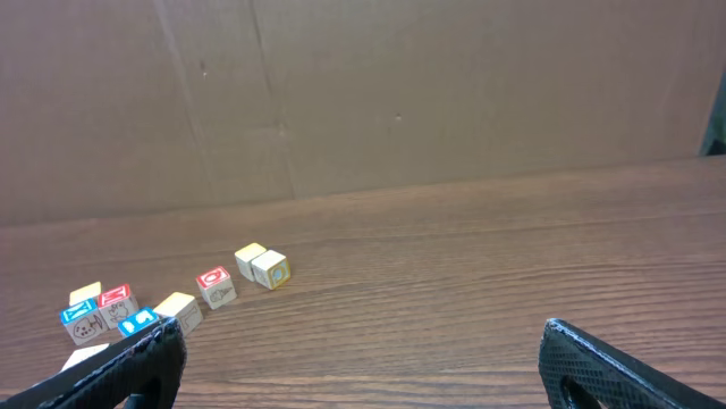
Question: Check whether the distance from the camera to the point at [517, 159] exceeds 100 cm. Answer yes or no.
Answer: No

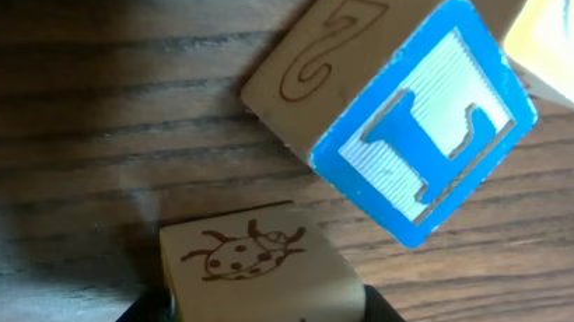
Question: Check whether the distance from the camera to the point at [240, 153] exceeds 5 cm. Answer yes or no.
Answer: Yes

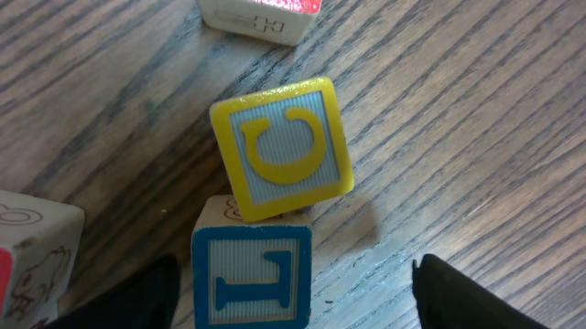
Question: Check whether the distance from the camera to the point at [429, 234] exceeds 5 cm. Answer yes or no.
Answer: Yes

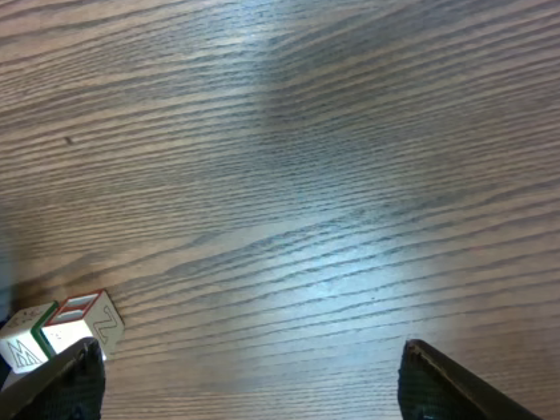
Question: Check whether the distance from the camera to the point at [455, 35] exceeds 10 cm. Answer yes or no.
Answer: Yes

